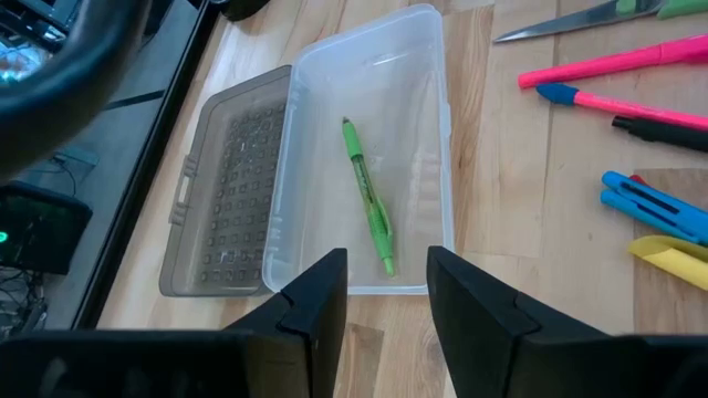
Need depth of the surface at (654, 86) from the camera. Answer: The camera is 20.5 centimetres from the surface at (654, 86).
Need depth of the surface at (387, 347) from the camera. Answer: The camera is 23.0 centimetres from the surface at (387, 347).
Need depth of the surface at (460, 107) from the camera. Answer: The camera is 26.5 centimetres from the surface at (460, 107).
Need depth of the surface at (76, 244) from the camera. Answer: The camera is 225.1 centimetres from the surface at (76, 244).
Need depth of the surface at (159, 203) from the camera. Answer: The camera is 42.5 centimetres from the surface at (159, 203).
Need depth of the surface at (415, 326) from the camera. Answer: The camera is 22.6 centimetres from the surface at (415, 326).
